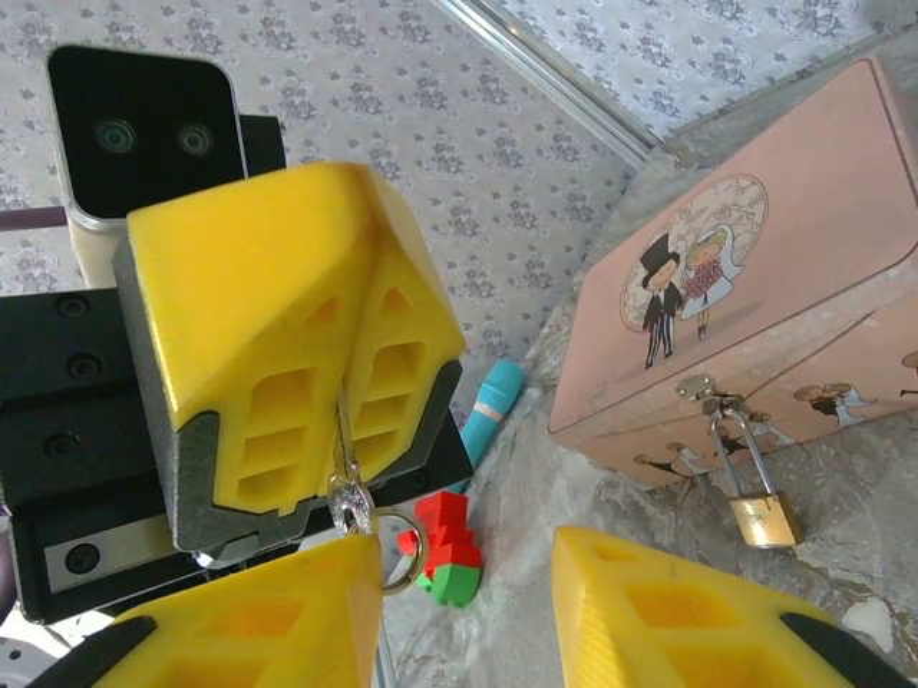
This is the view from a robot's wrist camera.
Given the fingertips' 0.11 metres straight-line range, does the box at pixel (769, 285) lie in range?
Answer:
no
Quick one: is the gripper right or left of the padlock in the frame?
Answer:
left
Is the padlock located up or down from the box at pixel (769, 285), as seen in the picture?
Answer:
down
